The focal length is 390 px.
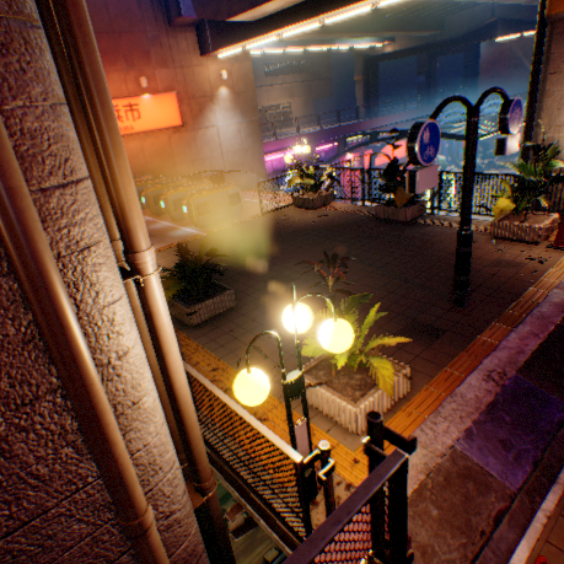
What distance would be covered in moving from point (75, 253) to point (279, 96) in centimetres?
5800

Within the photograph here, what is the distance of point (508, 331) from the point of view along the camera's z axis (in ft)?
20.2

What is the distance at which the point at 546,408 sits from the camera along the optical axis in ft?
15.9

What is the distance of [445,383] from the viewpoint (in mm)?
5288

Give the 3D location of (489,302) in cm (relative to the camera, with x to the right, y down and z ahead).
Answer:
(361, 36, 701)

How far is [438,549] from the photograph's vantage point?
352 centimetres

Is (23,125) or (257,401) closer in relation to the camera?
(23,125)

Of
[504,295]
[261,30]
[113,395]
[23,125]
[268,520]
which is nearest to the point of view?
[23,125]

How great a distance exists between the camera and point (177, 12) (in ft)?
58.7

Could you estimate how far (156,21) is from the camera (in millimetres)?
18106

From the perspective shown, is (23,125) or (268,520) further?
(268,520)

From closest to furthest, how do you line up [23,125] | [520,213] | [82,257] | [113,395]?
1. [23,125]
2. [82,257]
3. [113,395]
4. [520,213]

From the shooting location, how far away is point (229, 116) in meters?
21.8

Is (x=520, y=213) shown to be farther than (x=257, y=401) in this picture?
Yes

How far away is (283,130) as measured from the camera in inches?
2111

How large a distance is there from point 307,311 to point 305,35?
30735 millimetres

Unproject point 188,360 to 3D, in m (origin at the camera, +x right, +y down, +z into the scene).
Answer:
(-1.55, 1.29, 6.42)

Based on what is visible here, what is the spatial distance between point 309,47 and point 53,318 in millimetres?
39970

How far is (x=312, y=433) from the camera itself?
4.75m

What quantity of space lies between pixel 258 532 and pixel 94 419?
1113 centimetres

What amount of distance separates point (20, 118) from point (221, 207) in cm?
1202

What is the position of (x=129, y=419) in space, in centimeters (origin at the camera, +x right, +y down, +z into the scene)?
(-111, 99, 281)

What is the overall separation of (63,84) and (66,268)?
1542 millimetres
